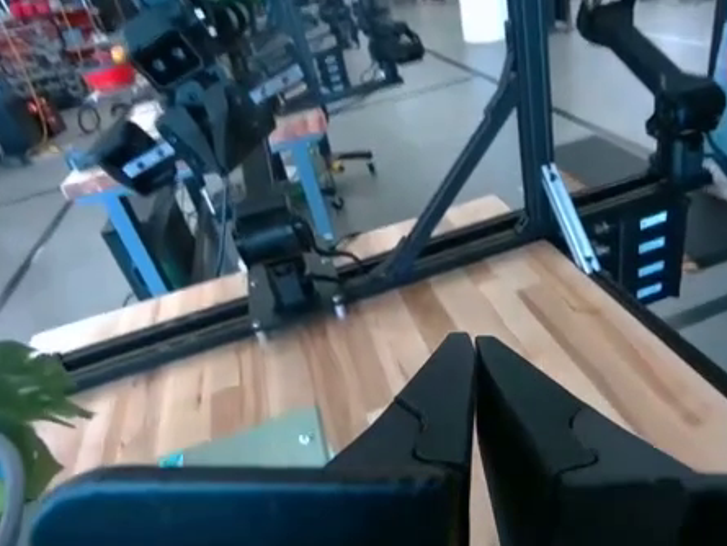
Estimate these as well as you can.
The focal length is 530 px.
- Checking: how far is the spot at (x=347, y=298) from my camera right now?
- about 71.6 centimetres
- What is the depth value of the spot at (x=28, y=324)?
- about 276.0 centimetres
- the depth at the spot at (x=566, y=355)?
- about 53.8 centimetres
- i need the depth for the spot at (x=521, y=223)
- about 73.7 centimetres
